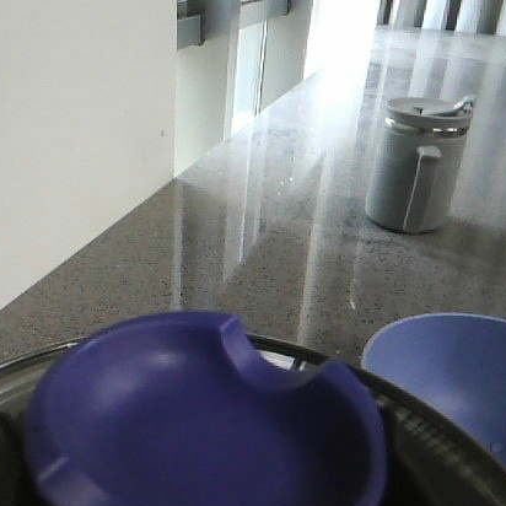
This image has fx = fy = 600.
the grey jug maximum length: 13.6 centimeters
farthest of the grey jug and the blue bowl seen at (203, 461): the grey jug
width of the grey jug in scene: 8.0 centimeters
